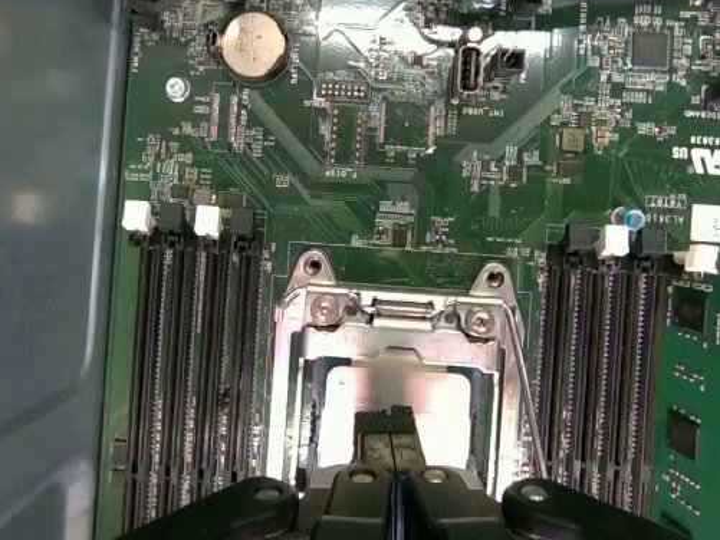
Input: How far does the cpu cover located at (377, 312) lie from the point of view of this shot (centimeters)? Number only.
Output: 17.0
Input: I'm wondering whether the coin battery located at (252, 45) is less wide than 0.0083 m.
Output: No.
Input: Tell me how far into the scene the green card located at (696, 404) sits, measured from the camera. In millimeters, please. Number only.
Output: 153
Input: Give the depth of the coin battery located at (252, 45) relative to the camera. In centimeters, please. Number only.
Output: 17.2
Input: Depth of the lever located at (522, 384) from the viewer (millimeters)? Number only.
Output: 172
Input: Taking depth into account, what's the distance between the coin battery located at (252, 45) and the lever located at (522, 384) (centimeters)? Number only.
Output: 13.1
